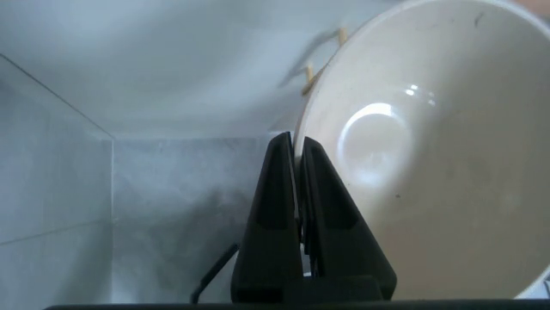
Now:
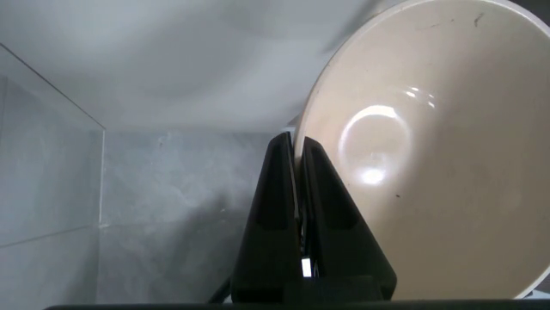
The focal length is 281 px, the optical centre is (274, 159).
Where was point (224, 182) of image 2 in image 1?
[217, 179]
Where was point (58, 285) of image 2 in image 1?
[82, 268]
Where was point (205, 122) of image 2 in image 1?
[197, 131]
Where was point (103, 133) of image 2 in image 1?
[111, 140]
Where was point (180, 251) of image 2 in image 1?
[181, 239]
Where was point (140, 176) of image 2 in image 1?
[144, 177]
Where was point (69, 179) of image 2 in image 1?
[86, 183]
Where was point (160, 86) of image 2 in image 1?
[156, 111]
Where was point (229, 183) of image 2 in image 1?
[222, 181]
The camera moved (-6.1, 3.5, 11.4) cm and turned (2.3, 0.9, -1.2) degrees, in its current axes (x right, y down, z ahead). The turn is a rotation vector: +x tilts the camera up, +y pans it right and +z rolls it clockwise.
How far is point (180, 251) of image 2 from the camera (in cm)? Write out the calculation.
Same point in image 1: (181, 239)
Lens distortion: small
Corrected for the turn = (181, 239) rotated by (-2.3, -0.9, 1.2) degrees = (173, 250)
Shift in x = 173 - 180 = -7 px, too small to triangulate
Estimated depth ~ 75.5 cm
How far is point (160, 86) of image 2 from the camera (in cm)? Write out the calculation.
Same point in image 1: (156, 111)
Lens distortion: small
Corrected for the turn = (156, 111) rotated by (-2.3, -0.9, 1.2) degrees = (152, 120)
Shift in y = 120 - 86 = 34 px
Pixels from centre = 120 - 159 = -39 px
Depth = (focal length * move down - pixels from centre * move ahead) / shift = (281 * 3.5 - (-39) * 11.4) / 34 = (983.5 - (-444.6)) / 34 = 1428.1 / 34 = 42.0 cm
